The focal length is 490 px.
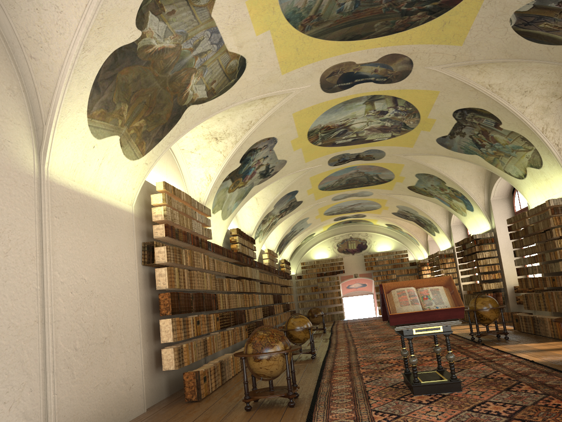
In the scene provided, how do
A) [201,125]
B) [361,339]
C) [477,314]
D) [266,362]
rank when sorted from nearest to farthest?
1. [266,362]
2. [201,125]
3. [477,314]
4. [361,339]

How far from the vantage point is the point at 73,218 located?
25.9 feet

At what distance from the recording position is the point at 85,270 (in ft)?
26.5

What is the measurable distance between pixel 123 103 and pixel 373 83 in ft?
24.3

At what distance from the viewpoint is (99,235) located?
28.5 ft

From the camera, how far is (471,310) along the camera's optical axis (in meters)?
14.8

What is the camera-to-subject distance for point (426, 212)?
28930mm

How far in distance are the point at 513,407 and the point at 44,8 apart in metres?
8.55

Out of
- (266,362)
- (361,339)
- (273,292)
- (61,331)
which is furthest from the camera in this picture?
(273,292)

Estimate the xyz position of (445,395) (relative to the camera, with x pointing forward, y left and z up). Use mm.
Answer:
(8029, -2712, -2887)

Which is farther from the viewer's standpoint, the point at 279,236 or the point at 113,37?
the point at 279,236

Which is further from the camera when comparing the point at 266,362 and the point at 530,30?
the point at 530,30

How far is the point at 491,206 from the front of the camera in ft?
70.0

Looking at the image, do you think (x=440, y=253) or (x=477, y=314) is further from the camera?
(x=440, y=253)

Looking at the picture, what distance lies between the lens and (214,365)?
11398mm

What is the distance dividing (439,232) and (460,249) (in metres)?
6.34

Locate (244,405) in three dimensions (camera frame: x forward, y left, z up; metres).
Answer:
(9.23, 0.69, -3.50)

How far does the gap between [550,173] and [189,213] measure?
10779 mm

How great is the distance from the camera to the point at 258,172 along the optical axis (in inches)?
681

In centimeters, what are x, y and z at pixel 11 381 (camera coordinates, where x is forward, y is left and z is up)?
(612, 338, -201)

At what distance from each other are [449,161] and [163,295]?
1435cm

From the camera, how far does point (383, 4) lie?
9806mm

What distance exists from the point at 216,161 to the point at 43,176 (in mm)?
7380
